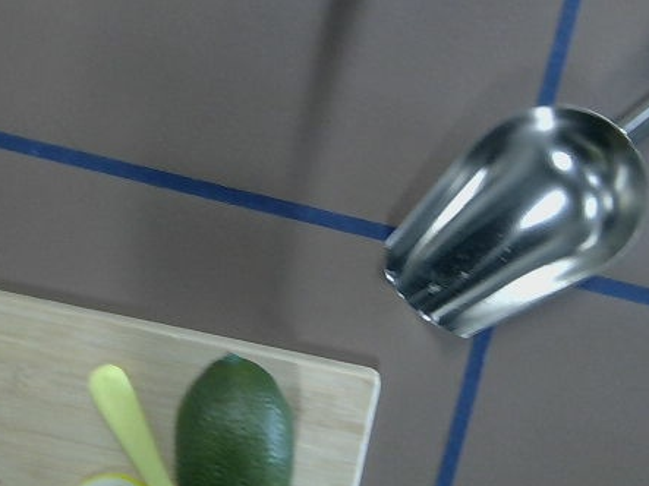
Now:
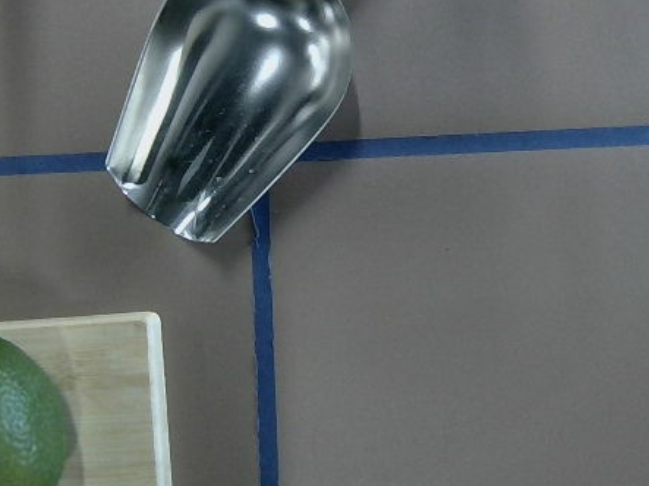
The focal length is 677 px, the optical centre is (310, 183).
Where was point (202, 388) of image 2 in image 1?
[398, 444]
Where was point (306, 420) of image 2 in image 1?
out of view
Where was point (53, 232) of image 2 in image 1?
[305, 276]
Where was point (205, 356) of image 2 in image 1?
[408, 419]
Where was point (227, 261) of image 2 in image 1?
[448, 344]
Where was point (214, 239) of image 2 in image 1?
[454, 331]
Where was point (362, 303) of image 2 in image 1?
[552, 413]
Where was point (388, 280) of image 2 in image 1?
[580, 401]
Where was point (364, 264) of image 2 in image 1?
[564, 381]
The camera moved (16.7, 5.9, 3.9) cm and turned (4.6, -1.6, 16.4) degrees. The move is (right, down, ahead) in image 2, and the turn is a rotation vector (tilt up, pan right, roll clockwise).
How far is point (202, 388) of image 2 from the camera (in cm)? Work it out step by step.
In image 1: (398, 444)
Lens distortion: small
With the camera's turn undone = (398, 444) rotated by (-4.6, 1.6, -16.4) degrees = (501, 469)
Shift in x = 501 - 202 = 299 px
Pixels from centre = 501 - 310 = 191 px
Depth = (focal length * move right - pixels from centre * move ahead) / shift = (677 * 16.7 - 191 * 3.9) / 299 = (11305.9 - 744.9) / 299 = 10561 / 299 = 35.3 cm
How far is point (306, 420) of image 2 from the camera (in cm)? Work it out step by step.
In image 1: out of view, so can't triangulate
Depth by eye ~ 35.0 cm
